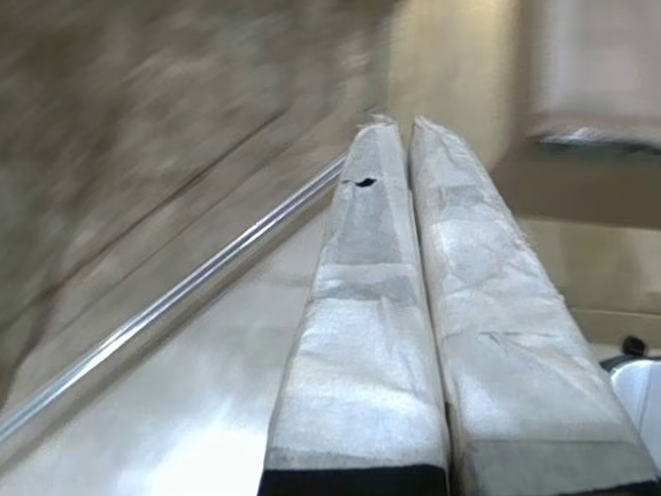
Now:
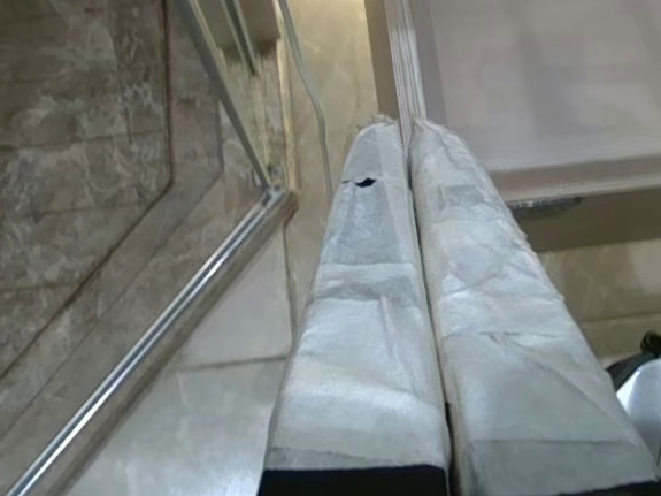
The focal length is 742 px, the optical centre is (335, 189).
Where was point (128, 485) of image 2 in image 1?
[197, 368]
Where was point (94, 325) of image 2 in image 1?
[193, 221]
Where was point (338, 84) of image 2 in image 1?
[451, 52]
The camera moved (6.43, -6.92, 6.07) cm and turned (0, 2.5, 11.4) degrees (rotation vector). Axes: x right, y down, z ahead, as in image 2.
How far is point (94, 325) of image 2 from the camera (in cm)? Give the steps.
In image 1: (193, 221)
Lens distortion: small
Corrected for the turn = (193, 221) rotated by (0, -2.5, -11.4) degrees = (169, 252)
Parallax in x = 169 - 94 = 75 px
Pixels from centre = 169 - 335 = -166 px
Depth = (focal length × move right - pixels from centre × move ahead) / parallax = (742 × 6.43 - (-166) × 6.07) / 75 = (4771.06 - (-1007.62)) / 75 = 5778.68 / 75 = 77.0 cm
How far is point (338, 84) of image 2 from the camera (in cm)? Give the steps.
In image 1: (451, 52)
Lens distortion: small
Corrected for the turn = (451, 52) rotated by (0, -2.5, -11.4) degrees = (389, 36)
Parallax in x = 389 - 338 = 51 px
Pixels from centre = 389 - 335 = 54 px
Depth = (focal length × move right - pixels from centre × move ahead) / parallax = (742 × 6.43 - 54 × 6.07) / 51 = (4771.06 - 327.78) / 51 = 4443.28 / 51 = 87.1 cm
